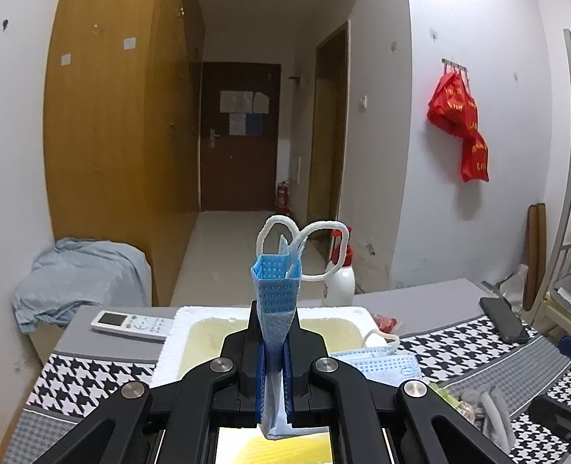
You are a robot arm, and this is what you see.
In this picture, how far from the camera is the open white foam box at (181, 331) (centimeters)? 21.6
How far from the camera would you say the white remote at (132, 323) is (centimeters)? 42.3
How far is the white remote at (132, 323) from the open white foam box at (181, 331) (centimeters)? 28.0
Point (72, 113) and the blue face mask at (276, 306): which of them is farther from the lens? point (72, 113)
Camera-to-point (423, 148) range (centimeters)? 131.5
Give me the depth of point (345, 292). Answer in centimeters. 37.8
